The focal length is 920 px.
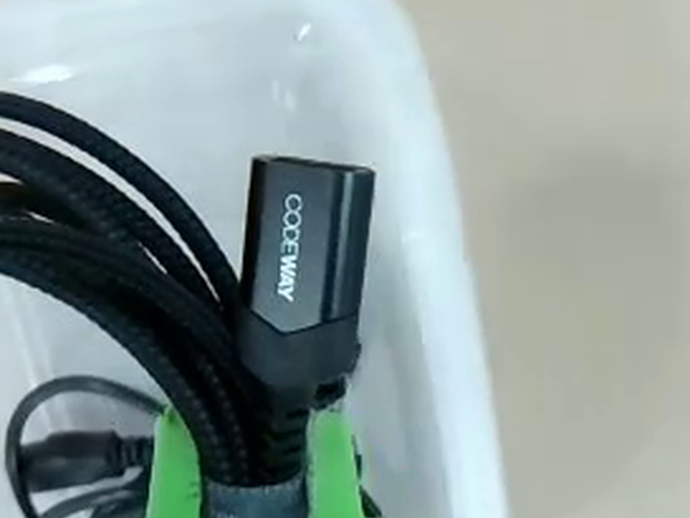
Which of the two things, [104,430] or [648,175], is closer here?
[648,175]

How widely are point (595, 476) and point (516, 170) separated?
0.432ft

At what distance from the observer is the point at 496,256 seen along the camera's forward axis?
323 millimetres

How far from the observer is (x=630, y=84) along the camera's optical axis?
29.9cm

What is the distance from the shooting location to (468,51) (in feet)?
0.979

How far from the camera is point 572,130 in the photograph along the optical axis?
0.306m

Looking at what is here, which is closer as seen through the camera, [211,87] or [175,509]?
[175,509]

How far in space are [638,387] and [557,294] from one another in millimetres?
53

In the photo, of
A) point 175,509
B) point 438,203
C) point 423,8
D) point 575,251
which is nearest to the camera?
point 175,509

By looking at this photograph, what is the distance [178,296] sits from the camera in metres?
0.129

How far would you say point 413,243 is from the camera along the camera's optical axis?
0.210 meters

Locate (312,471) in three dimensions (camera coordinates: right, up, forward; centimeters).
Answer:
(-0.5, -3.1, 13.3)

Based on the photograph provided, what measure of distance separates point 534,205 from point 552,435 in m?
0.094

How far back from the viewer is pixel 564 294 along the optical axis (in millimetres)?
327

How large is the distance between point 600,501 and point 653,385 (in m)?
0.056

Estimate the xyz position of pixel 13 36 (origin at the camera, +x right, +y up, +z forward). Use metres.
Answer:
(-0.073, 0.050, 0.191)

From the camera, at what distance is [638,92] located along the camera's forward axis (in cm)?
30.0

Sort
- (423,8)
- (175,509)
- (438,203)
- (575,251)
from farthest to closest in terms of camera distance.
(575,251), (423,8), (438,203), (175,509)

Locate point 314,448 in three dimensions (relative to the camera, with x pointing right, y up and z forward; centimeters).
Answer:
(-0.4, -2.9, 13.7)

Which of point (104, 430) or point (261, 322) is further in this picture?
point (104, 430)

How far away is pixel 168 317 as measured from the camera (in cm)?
13.3

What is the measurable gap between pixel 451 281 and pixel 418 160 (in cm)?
3.2

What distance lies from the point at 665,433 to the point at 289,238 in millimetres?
269
